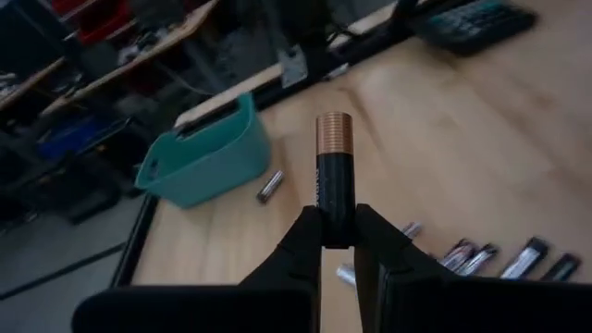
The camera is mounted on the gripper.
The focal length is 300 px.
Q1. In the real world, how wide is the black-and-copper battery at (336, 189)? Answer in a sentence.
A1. That'd be about 1.3 cm.

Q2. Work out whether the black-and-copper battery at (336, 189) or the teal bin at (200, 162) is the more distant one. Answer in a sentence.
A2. The teal bin is further.

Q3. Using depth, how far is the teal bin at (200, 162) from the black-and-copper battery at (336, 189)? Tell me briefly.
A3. Somewhere around 33.7 cm.

